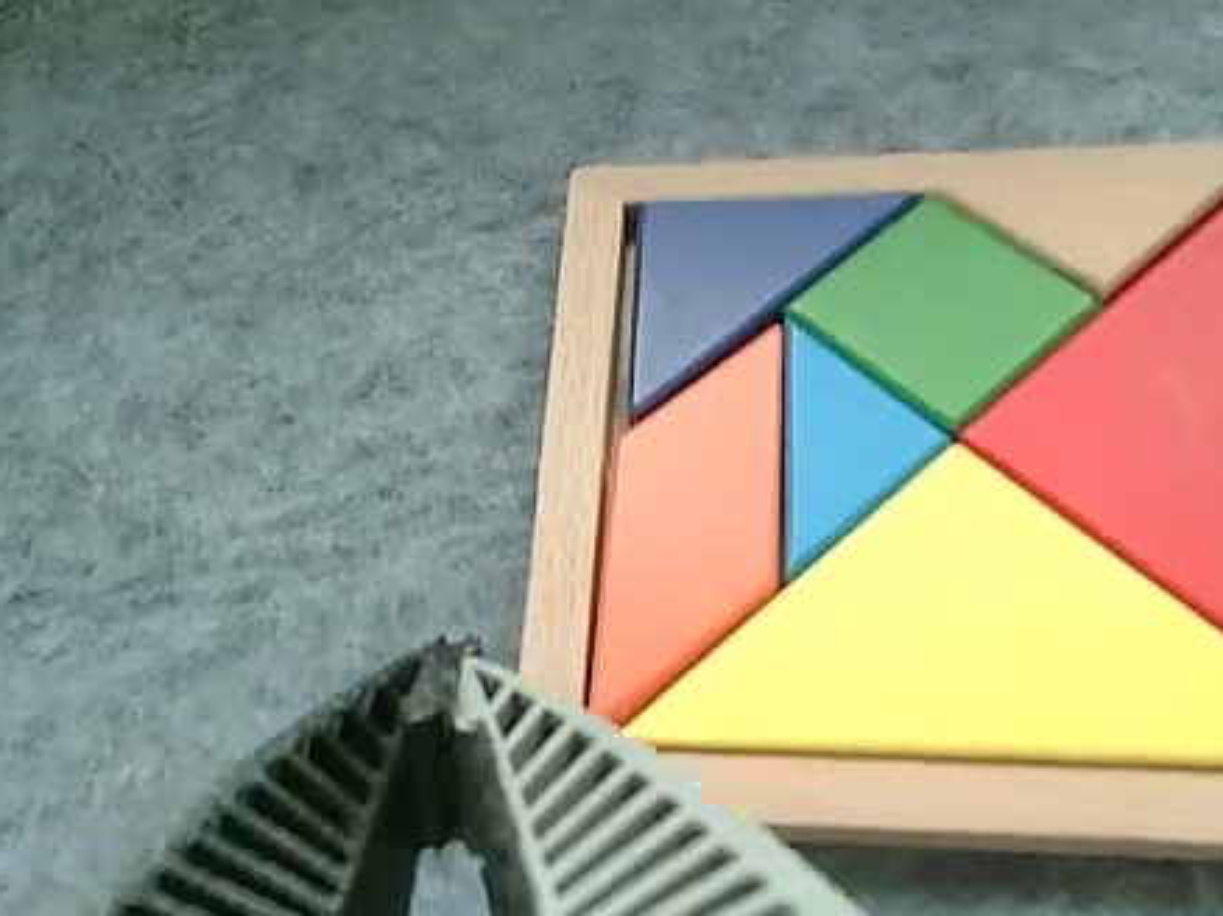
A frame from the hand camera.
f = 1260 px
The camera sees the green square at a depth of 20 cm.
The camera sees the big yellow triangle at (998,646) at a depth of 17 cm.
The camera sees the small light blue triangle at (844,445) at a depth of 19 cm.
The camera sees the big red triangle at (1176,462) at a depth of 18 cm.
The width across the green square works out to 3 cm.
